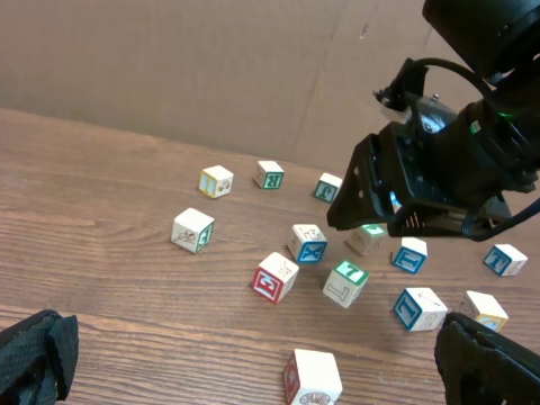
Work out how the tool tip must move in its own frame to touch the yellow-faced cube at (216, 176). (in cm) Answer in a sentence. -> Move the gripper 3.5 cm left, 9.9 cm down and 35.8 cm forward.
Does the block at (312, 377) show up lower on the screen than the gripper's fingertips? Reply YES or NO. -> YES.
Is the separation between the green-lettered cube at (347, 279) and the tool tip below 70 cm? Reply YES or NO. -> YES
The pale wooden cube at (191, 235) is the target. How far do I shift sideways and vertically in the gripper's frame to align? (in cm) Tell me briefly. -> Go 5.1 cm left and 11.5 cm down.
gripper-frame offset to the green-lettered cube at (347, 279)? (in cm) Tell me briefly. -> It's 9.8 cm right, 14.6 cm down and 21.0 cm forward.
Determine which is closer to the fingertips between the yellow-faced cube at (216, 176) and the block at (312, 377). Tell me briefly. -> The block is the nearer one.
